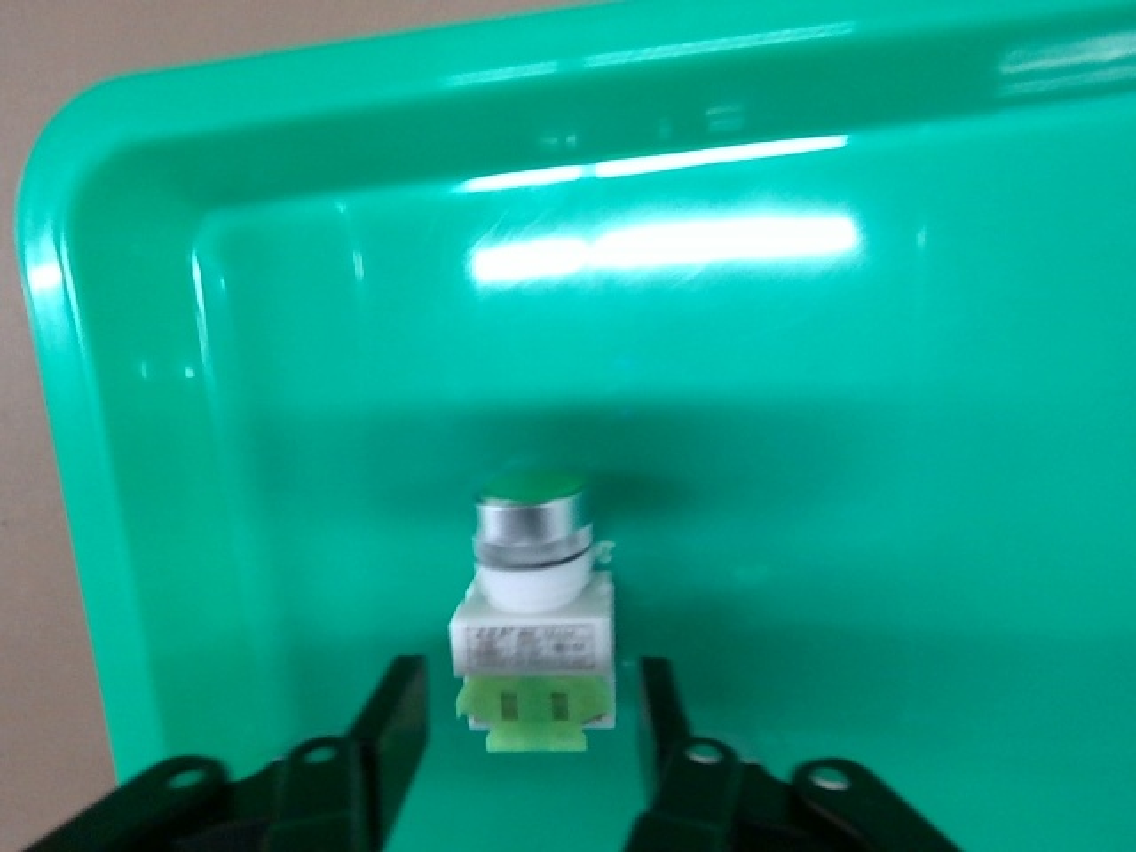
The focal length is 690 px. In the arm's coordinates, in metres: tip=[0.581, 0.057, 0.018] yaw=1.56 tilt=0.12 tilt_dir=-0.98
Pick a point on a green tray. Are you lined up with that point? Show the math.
Green tray: pixel (778, 267)
Where the gripper would land: (530, 693)
Offset right in the picture ≈ 0.059 m
Offset up in the picture ≈ 0.100 m
Picture right, in the arm's axes = (cos(yaw), sin(yaw)) = (cos(1.56), sin(1.56)) = (0.011, 1.000)
Picture up, in the arm's axes = (-sin(yaw), cos(yaw)) = (-1.000, 0.011)
Move = offset right * picture right + offset up * picture up = 0.059 * (0.011, 1.000) + 0.100 * (-1.000, 0.011) = (-0.099, 0.060) m
New position = tip + move = (0.581, 0.057) + (-0.099, 0.060) = (0.482, 0.117) m
Distance to move = sqrt((-0.099)^2 + 0.060^2) = 0.116 m
Lined up (within 0.02 m)? 0.116 >= 0.02, so no
